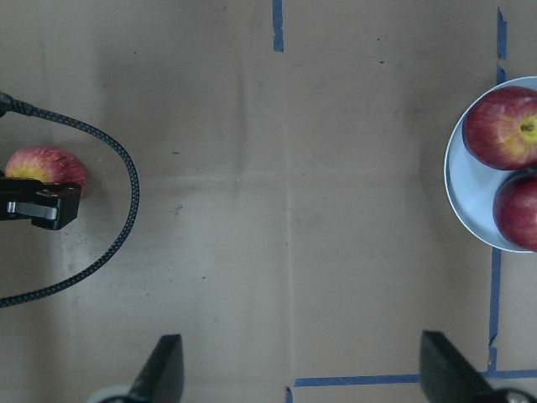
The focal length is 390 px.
Operator: can u tell if the apple near (500, 123) is left or right of gripper
Robot: I'd say right.
Operator: Please report the up or down distance, in the wrist camera image, between the gripper's pointing line and the apple near (500, 123). Report lengths in inches.
Robot: 4 inches up in the wrist view.
Operator: After going 3 inches forward, am I still short of the apple near (500, 123)? Return a boolean.
Robot: True
